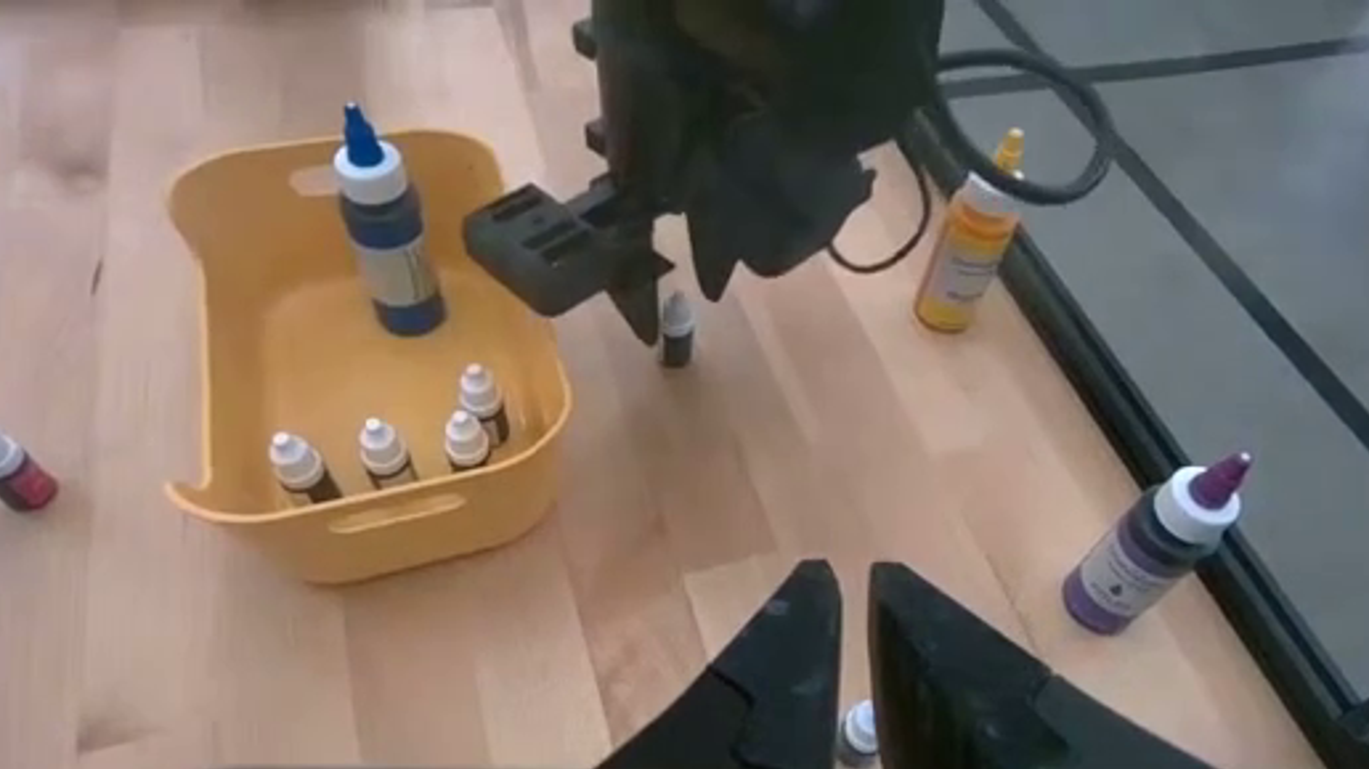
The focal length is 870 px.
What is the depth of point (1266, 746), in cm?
37.3
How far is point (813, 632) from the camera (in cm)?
8.4
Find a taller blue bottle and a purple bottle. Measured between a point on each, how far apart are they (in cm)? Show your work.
Taller blue bottle: pixel (378, 197), depth ≈ 37.3 cm
Purple bottle: pixel (1168, 534), depth ≈ 33.1 cm
Offset in the image plane ≈ 35.4 cm
Depth offset = 37.3 - 33.1 = 4.2 cm
Straight-line distance = √(offset in the image plane² + depth offset²) = √(35.4² + 4.2²) = 35.6 cm
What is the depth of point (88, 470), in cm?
37.6
